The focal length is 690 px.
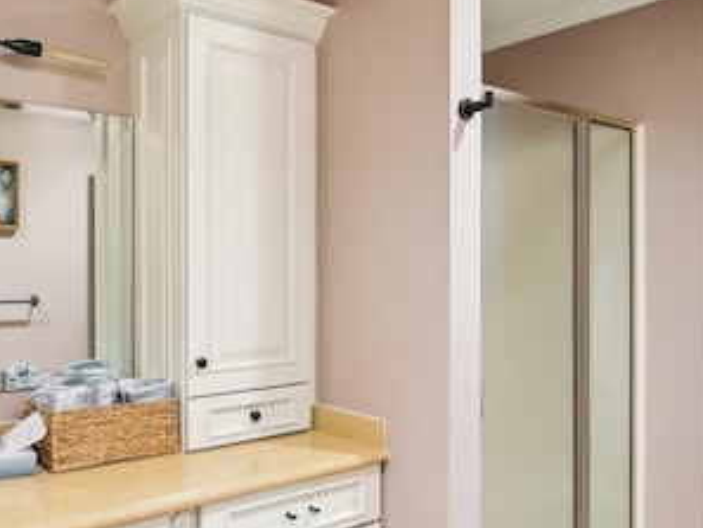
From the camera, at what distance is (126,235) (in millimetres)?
2109

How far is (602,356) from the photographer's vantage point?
285 cm

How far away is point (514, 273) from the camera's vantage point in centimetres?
243

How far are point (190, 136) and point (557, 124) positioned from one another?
4.46ft

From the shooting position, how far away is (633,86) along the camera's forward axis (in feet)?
9.93

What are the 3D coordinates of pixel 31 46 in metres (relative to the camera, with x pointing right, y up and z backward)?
(-0.93, 0.64, -1.88)

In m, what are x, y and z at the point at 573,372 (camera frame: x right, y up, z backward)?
(0.78, -0.40, -2.70)

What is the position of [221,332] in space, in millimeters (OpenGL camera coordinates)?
(-393, -204, -1999)

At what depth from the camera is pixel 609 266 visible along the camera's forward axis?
2894mm

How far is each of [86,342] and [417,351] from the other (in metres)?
1.00

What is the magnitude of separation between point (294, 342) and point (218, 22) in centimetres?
100

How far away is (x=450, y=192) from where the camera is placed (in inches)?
76.0

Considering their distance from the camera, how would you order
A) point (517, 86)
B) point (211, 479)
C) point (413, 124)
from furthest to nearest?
point (517, 86), point (413, 124), point (211, 479)

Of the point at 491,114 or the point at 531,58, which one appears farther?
the point at 531,58

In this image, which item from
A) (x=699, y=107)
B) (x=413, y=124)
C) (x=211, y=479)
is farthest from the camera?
(x=699, y=107)

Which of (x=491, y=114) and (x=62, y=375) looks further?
(x=491, y=114)

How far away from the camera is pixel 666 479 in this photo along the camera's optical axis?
294 centimetres

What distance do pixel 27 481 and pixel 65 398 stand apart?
23 cm

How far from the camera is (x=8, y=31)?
1883 millimetres

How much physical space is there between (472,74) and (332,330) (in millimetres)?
854

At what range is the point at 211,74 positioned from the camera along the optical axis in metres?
1.98

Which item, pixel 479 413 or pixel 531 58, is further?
pixel 531 58

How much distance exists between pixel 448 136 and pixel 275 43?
0.63 meters
